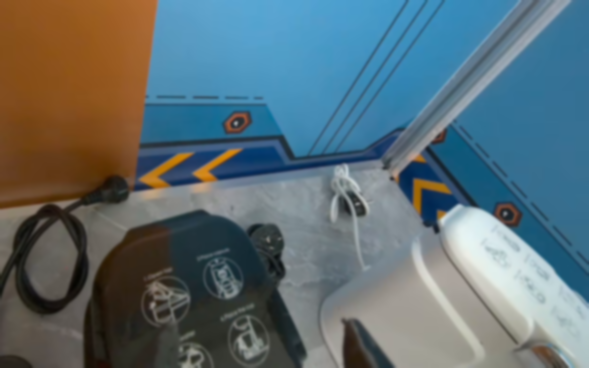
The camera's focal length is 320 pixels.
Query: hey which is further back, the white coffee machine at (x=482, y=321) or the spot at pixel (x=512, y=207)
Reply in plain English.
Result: The spot at pixel (x=512, y=207) is further.
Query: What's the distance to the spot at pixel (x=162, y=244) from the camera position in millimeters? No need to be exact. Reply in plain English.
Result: Maybe 175 mm.
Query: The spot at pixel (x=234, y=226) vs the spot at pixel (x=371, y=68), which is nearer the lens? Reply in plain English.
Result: the spot at pixel (x=234, y=226)
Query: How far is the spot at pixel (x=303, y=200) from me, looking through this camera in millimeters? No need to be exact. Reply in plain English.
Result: The spot at pixel (x=303, y=200) sits about 581 mm away.
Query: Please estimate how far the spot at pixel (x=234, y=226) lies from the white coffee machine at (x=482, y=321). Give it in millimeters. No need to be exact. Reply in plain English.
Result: I get 242 mm.
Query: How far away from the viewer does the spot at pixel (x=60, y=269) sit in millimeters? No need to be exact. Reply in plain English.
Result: The spot at pixel (x=60, y=269) sits about 347 mm away.
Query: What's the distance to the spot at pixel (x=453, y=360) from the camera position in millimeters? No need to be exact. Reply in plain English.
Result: Close to 332 mm.
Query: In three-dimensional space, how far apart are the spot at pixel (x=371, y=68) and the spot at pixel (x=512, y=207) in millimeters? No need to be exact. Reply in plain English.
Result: It's about 375 mm.
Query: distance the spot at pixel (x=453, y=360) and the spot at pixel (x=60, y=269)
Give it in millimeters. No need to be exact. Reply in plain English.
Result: They're about 424 mm apart.
